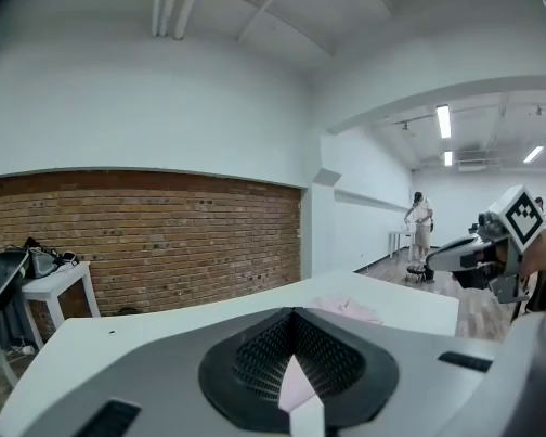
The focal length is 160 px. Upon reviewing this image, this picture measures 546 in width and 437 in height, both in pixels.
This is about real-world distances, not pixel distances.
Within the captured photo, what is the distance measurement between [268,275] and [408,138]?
4762 millimetres

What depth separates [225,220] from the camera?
1.495 m

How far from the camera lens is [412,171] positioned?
16.219 ft

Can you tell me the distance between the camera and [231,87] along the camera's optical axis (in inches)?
53.47

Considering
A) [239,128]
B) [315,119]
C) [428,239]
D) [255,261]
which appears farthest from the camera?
[428,239]

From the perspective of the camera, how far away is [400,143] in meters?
3.534

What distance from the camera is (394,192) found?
375.1cm

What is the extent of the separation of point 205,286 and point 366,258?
305.6 centimetres

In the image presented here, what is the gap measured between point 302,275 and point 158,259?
1574mm

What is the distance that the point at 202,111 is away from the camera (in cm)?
123.5

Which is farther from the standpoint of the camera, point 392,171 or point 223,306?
point 392,171

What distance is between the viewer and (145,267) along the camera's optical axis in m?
1.104

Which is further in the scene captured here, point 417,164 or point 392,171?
point 417,164

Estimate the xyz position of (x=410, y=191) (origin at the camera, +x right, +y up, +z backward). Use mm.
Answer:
(5016, 1089, -4828)

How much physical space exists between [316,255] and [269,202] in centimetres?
84.5

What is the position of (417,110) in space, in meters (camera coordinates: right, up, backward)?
(2.691, 2.162, -2.126)

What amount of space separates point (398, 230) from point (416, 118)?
3.259 meters

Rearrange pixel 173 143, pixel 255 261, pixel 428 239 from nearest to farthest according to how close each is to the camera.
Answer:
pixel 173 143 → pixel 255 261 → pixel 428 239

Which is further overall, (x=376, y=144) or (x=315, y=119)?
(x=376, y=144)

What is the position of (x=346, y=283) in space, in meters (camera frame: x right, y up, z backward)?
(0.319, -0.286, -0.640)

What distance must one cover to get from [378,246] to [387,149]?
2.570 m

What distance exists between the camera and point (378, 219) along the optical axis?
332.4 cm

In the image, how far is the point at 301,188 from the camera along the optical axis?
6.239ft
